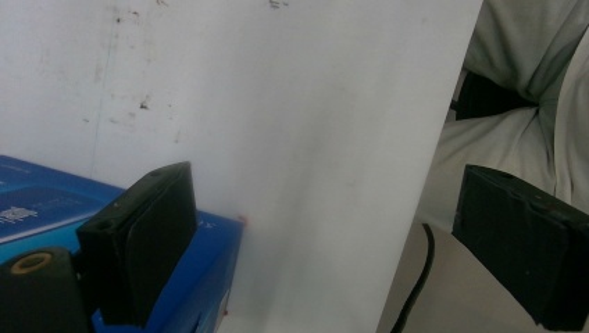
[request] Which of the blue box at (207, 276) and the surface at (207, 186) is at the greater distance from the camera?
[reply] The surface at (207, 186).
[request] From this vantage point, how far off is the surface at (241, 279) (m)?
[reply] 0.285 m.
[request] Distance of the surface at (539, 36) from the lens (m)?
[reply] 0.361 m.
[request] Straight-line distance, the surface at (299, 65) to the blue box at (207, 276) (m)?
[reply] 0.178 m.
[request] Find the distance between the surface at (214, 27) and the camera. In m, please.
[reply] 0.255 m.
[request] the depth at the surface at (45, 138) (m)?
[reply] 0.280 m.
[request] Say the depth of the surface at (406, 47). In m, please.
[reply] 0.247 m.
